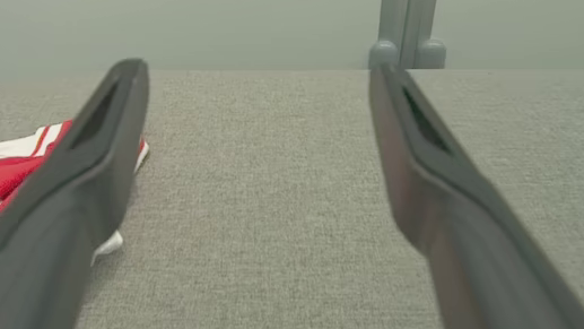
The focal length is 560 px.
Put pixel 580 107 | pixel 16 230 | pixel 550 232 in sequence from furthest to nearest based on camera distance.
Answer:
pixel 580 107
pixel 550 232
pixel 16 230

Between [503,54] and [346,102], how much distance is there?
49.4cm

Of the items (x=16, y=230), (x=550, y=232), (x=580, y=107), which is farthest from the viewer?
(x=580, y=107)

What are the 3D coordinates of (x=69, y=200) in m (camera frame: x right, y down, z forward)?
(-0.030, 0.005, 0.075)

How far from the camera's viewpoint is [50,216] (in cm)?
7.2

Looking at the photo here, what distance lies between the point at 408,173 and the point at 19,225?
2.11 inches

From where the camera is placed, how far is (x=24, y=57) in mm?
758

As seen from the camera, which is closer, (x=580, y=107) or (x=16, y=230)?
(x=16, y=230)

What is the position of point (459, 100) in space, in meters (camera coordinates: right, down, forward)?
(0.123, -0.049, 0.416)

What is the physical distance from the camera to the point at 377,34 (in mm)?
777

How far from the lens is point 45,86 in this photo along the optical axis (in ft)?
1.426

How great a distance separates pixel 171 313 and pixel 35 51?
0.629 meters

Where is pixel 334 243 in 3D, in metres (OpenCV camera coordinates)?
(0.021, 0.038, 0.292)

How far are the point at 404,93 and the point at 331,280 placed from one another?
0.188 meters

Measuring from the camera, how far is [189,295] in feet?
0.875

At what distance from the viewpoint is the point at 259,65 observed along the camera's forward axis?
2.603 feet

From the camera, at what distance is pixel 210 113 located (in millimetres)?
390

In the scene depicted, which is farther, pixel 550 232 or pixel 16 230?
pixel 550 232

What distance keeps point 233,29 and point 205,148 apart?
440 mm

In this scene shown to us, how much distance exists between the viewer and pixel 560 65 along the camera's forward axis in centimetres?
82.4

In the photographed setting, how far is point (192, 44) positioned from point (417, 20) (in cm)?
31.9

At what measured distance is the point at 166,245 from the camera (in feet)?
0.947
